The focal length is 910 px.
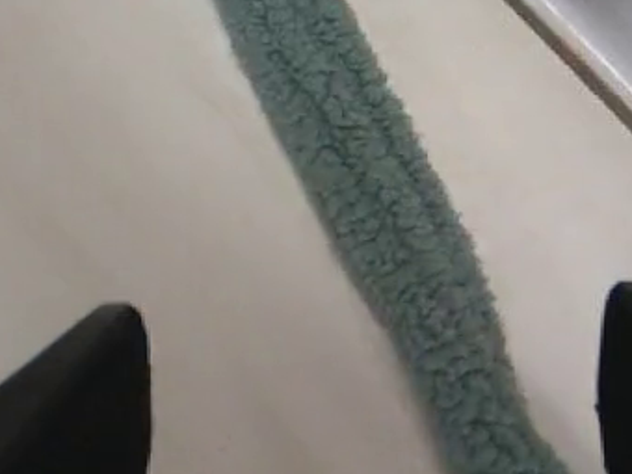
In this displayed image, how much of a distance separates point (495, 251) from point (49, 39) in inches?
5.38

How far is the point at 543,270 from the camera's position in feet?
0.78

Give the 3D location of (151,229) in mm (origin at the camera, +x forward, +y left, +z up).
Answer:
(249, 44, 2)

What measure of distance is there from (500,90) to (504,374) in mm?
74

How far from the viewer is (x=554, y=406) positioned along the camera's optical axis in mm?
236

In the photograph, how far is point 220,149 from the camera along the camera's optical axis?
0.817ft

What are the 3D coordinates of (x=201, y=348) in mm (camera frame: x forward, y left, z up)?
(245, 30, -29)

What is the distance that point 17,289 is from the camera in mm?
251

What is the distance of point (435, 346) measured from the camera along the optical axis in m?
0.24

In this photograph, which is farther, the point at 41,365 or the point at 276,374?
the point at 276,374

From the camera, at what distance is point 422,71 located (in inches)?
9.66

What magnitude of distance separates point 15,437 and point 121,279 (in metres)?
0.17

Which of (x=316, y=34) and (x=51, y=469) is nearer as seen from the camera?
(x=51, y=469)

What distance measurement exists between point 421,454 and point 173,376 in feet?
0.22

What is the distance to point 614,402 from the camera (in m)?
0.11

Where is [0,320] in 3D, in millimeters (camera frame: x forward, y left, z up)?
(250, 84, -22)

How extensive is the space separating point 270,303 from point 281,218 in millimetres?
23

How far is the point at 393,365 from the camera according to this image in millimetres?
240

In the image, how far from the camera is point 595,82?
0.788 ft

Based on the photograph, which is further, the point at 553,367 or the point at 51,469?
the point at 553,367

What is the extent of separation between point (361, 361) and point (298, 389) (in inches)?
0.70
